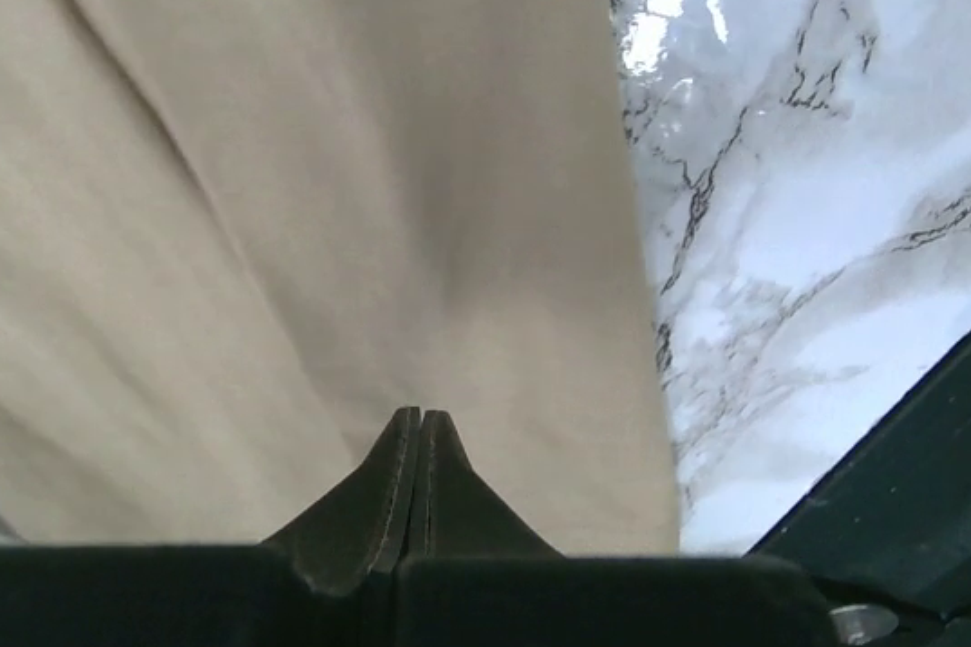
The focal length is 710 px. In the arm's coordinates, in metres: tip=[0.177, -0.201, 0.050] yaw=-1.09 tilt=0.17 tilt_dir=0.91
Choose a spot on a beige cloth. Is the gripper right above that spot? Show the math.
Beige cloth: at (246, 174)
Where the gripper would land: (441, 308)
Error right in the picture ≈ -0.042 m
Error up in the picture ≈ 0.038 m
Picture right, in the arm's axes = (cos(yaw), sin(yaw)) = (cos(-1.09), sin(-1.09)) = (0.462, -0.887)
Picture up, in the arm's axes = (-sin(yaw), cos(yaw)) = (0.887, 0.462)
Move = error right × picture right + error up × picture up = -0.042 × (0.462, -0.887) + 0.038 × (0.887, 0.462) = (0.014, 0.055) m
New position = tip + move = (0.177, -0.201) + (0.014, 0.055) = (0.191, -0.146) m
Distance to move = √(0.014² + 0.055²) = 0.057 m
Lined up (within 0.02 m)? 0.057 ≥ 0.02, so no
